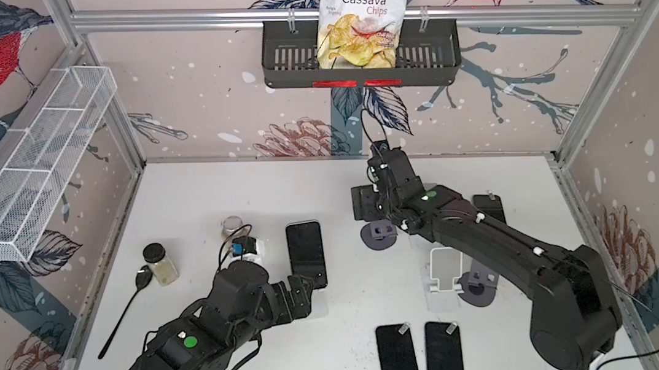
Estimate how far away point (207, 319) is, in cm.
58.3
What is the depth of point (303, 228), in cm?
88.9
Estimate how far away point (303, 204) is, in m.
1.14
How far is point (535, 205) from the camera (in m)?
1.12
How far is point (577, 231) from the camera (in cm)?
108.3
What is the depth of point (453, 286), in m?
0.92
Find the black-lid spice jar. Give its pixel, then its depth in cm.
(164, 270), 94.3 cm
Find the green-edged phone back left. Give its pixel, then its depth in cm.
(306, 246), 89.9 cm
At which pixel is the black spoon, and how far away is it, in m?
(144, 275), 0.994 m
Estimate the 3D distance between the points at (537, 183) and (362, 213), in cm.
60.4
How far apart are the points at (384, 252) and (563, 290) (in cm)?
56.6
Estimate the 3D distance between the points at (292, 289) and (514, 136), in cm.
84.1
